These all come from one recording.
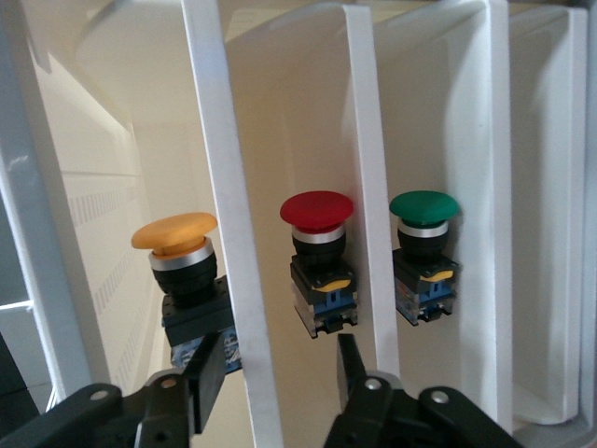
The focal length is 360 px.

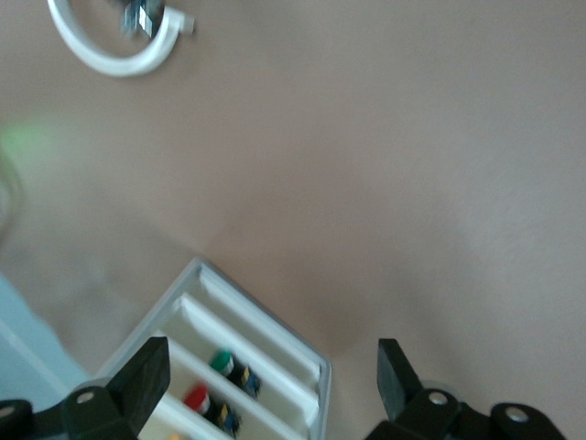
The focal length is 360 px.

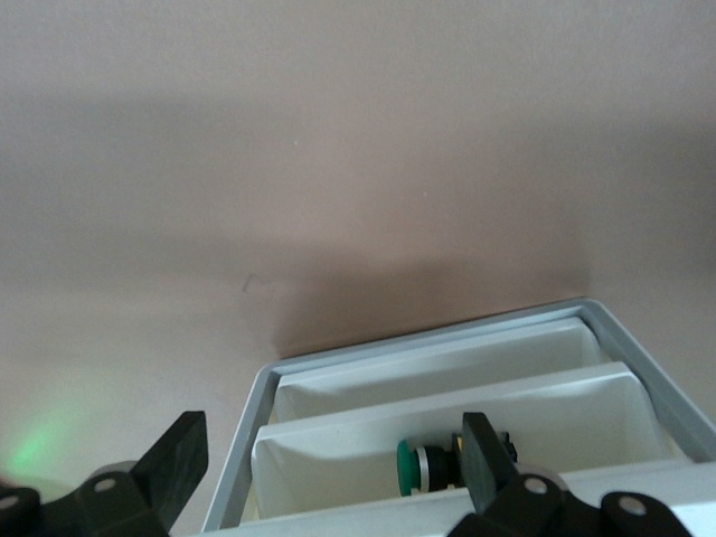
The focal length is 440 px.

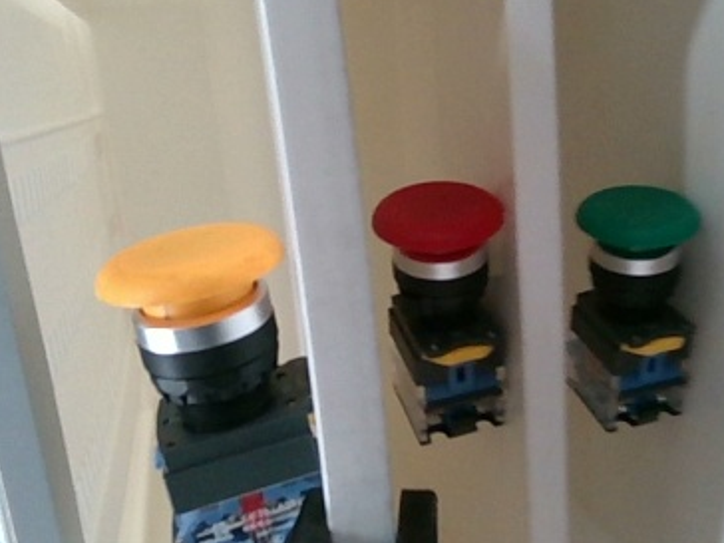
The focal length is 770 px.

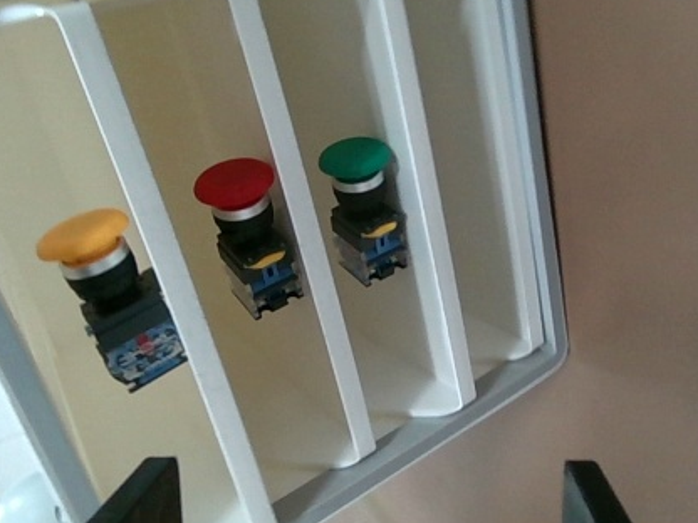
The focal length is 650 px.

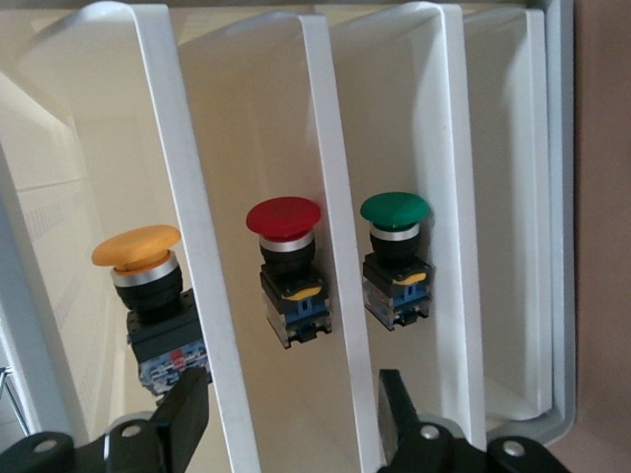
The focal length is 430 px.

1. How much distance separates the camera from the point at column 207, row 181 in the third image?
12.3in.
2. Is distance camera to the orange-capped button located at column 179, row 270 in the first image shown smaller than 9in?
Yes.
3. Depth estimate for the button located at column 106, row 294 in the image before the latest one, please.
11.6in.
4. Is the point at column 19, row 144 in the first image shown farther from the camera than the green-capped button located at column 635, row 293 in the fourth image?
No.
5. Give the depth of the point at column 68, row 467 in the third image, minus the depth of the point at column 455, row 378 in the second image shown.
-3.0in.
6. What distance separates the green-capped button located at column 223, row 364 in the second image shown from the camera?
19.4in.
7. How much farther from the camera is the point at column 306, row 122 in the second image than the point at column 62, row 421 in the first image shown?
13.4in.
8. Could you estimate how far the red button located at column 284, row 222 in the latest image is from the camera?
8.5in.
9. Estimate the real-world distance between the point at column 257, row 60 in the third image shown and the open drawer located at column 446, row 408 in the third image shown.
10.1in.
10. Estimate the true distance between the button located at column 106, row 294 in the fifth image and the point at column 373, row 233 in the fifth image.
5.4in.
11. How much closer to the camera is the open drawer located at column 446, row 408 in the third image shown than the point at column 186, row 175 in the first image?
6.3in.
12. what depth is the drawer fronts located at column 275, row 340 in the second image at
22.3in.
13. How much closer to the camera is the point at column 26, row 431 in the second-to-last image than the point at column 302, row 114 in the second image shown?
6.6in.
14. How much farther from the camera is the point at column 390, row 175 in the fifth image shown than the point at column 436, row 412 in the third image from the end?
4.4in.
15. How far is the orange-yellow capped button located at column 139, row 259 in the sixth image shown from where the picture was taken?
7.3in.
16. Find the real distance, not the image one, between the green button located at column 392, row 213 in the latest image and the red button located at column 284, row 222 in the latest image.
2.6in.
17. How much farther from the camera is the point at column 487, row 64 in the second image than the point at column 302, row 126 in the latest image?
6.4in.
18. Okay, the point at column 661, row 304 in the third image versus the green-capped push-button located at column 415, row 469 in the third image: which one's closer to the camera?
The green-capped push-button located at column 415, row 469 in the third image.
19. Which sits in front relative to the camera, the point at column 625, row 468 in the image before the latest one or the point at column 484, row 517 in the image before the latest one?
The point at column 625, row 468 in the image before the latest one.
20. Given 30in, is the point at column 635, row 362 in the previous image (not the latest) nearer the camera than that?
Yes.
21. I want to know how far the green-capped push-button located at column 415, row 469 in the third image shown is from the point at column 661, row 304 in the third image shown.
9.3in.
